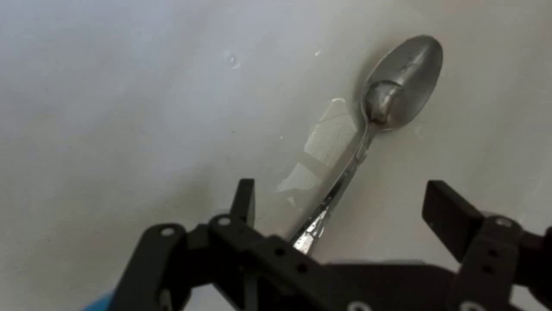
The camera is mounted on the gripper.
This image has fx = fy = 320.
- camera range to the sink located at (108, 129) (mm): 172
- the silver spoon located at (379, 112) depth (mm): 197
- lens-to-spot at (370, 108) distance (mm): 199
